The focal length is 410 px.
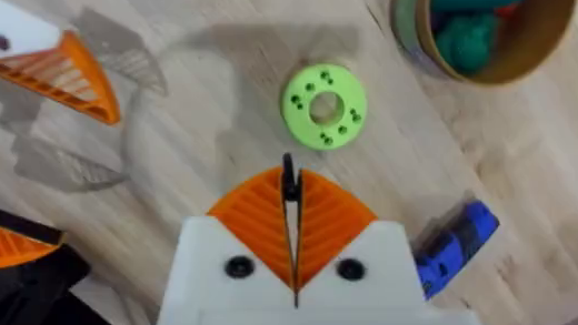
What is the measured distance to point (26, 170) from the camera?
412 mm

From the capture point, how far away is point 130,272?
1.520ft

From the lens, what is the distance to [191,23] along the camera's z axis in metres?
0.395

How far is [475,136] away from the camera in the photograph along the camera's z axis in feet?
1.583

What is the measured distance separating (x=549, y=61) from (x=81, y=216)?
21.76 inches

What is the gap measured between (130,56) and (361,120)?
242mm

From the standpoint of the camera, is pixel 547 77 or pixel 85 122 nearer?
pixel 85 122

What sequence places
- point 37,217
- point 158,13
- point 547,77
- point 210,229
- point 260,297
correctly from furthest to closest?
point 547,77, point 37,217, point 158,13, point 210,229, point 260,297

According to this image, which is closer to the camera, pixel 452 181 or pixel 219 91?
pixel 219 91

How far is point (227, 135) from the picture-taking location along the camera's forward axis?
17.08 inches

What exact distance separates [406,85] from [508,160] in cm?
16.9

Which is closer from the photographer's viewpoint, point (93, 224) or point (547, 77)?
point (93, 224)

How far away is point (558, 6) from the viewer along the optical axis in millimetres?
360

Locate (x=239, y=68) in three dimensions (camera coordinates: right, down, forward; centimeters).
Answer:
(-5.1, -9.7, 41.5)

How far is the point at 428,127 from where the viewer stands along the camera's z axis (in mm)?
469

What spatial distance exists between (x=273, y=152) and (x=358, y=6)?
0.176 m

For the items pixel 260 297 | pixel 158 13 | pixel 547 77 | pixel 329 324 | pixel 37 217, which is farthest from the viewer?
pixel 547 77

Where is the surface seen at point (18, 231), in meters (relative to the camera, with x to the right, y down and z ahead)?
(-0.175, 0.045, 0.261)

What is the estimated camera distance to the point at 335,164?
46.3cm

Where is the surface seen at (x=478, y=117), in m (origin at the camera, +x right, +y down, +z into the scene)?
(0.221, -0.053, 0.475)

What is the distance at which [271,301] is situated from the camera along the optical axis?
12.8 cm

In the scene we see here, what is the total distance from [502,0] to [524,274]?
384 millimetres

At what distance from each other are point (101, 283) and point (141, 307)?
5.5 centimetres
